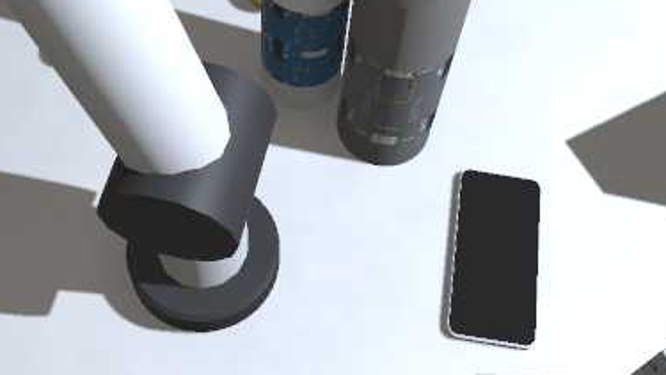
How much distance lies between the point at (457, 262) and the bottle located at (405, 22), point to point?

Approx. 241 mm.

Is the bottle located at (405, 22) or is the point at (636, 260) the farther one from the camera?

The point at (636, 260).

Can you tell how far the point at (501, 121) is from the camera?

Approx. 858 mm.

Estimate the distance from the camera to the point at (31, 159).

Approx. 809 mm.

